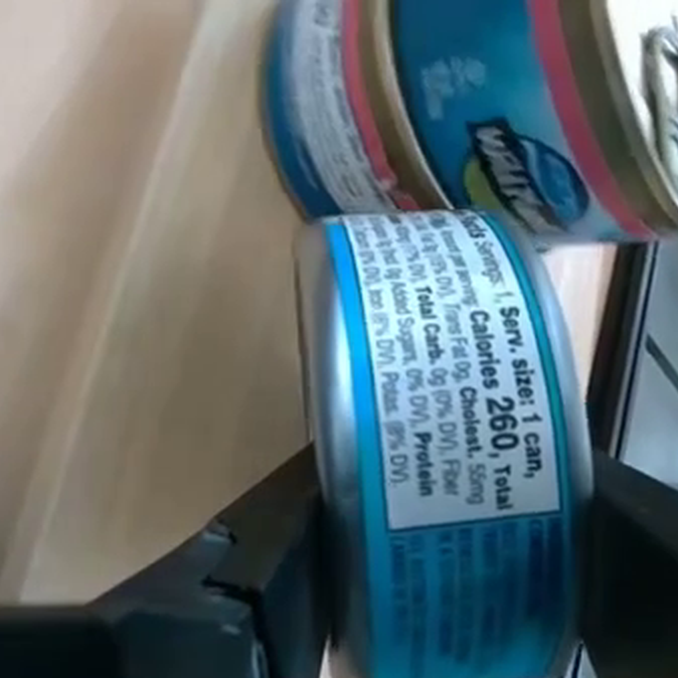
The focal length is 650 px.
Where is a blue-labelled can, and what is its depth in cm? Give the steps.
Pixel: (447, 463)
Edges: (318, 461), (585, 435)
Apparent size = √((585 - 318)² + (461 - 435)²) = 268 px
True size ≈ 3.5 cm
Distance from the camera = focal length × true size / apparent size = 650 × 3.5 / 268 = 8.5 cm
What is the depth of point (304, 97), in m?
0.139
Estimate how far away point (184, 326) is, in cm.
13.8
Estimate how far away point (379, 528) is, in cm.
8.2
